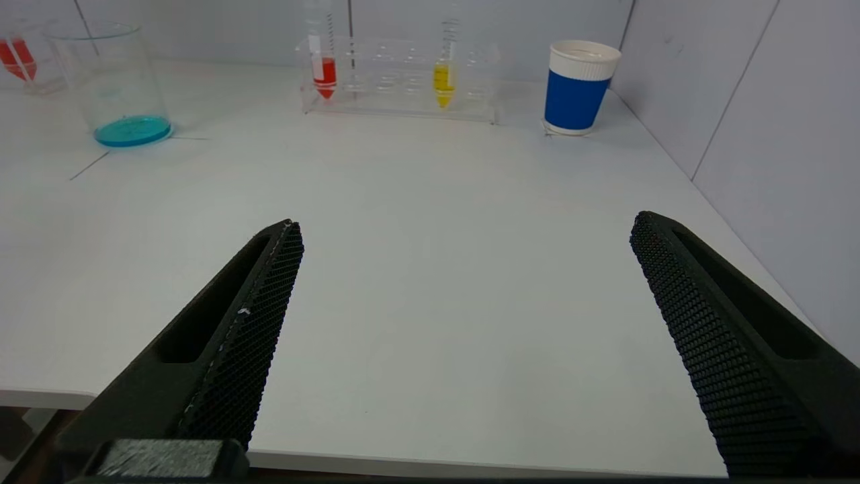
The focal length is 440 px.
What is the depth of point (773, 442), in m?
0.069
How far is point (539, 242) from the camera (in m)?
0.348
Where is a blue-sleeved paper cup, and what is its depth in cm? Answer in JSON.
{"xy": [583, 61], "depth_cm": 45.6}
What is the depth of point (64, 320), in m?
0.264
